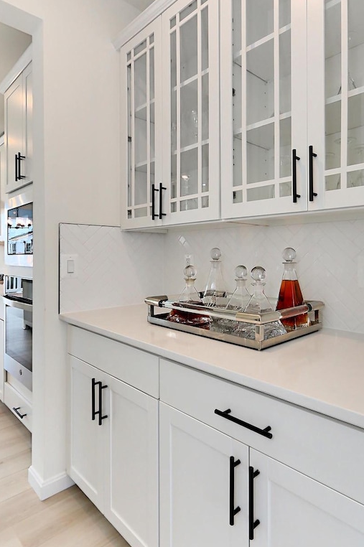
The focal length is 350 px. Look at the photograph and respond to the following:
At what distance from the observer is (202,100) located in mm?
1451

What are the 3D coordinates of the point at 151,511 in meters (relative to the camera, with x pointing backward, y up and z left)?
(-1.24, -0.80, 0.10)

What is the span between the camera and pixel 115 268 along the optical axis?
6.54ft

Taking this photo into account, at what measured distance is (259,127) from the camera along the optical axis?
1255mm

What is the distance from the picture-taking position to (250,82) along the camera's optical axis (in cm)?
127

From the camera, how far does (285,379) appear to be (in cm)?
85

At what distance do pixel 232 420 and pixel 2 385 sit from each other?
2377 mm

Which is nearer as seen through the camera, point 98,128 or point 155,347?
point 155,347

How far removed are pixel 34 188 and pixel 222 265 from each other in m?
1.04

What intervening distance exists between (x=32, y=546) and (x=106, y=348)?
0.86 metres

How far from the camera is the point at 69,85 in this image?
69.3 inches

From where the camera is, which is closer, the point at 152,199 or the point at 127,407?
the point at 127,407

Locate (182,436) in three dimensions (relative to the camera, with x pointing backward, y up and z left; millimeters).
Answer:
(-1107, -499, -4)

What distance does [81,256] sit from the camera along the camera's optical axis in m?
1.84

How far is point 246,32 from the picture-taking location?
4.11ft

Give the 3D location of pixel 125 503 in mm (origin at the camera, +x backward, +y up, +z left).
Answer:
(-1383, -863, 211)

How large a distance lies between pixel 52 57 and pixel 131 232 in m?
0.97

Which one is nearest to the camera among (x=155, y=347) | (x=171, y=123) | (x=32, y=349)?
(x=155, y=347)

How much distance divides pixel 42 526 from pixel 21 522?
0.36ft

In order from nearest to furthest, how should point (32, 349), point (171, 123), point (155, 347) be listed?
point (155, 347), point (171, 123), point (32, 349)

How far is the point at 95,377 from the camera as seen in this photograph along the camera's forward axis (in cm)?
154

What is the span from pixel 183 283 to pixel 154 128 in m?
0.88

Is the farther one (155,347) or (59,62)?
(59,62)
